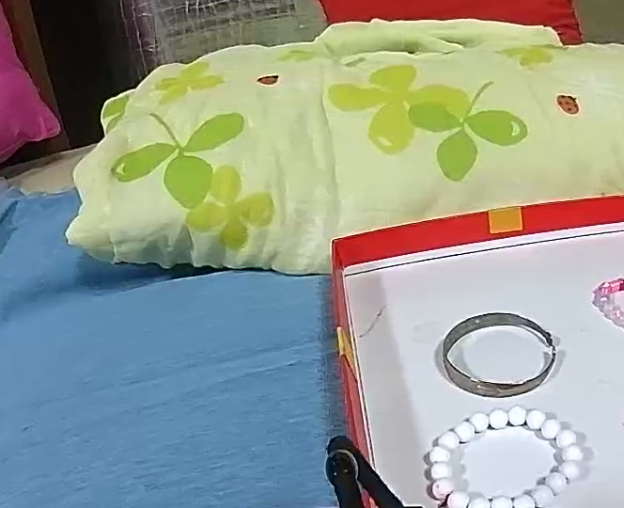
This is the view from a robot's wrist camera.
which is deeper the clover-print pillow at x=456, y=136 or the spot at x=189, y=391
clover-print pillow at x=456, y=136
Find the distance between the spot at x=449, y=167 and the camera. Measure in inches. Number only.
17
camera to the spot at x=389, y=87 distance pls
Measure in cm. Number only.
46
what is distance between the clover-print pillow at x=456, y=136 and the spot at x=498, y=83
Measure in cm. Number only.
7
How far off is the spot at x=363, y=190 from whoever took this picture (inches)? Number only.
17
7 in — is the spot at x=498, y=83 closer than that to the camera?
Nope.
